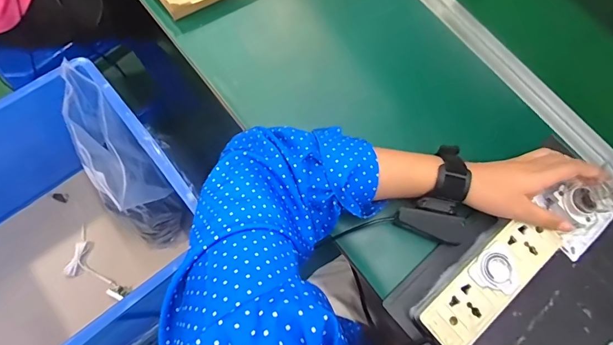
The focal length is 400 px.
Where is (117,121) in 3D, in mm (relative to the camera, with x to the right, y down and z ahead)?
(-322, -89, 700)

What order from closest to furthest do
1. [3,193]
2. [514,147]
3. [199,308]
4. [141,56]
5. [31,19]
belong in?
[199,308] → [514,147] → [31,19] → [3,193] → [141,56]

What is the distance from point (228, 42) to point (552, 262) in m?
0.46

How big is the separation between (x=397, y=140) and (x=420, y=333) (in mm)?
258

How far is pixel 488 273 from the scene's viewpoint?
1.293ft

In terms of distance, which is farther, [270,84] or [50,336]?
[50,336]

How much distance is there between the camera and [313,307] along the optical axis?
0.23m

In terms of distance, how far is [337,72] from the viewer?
561 millimetres

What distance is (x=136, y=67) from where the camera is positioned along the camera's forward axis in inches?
40.68

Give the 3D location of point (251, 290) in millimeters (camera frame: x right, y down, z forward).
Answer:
(-34, 73, 257)

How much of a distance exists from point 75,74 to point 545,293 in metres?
0.76

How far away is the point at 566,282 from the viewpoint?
43.0cm

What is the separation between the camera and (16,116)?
84.7 centimetres

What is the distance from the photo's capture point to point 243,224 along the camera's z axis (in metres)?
0.31

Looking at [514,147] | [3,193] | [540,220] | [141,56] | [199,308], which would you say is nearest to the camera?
[199,308]

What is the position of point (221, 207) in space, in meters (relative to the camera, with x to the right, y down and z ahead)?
(-0.070, 0.028, 0.336)

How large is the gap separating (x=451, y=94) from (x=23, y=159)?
2.873 ft

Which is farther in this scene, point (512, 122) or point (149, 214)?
point (149, 214)

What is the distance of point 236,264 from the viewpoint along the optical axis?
0.28 metres

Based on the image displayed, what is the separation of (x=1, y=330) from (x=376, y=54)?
0.95 m

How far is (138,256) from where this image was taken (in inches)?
35.98

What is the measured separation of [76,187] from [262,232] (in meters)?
0.78
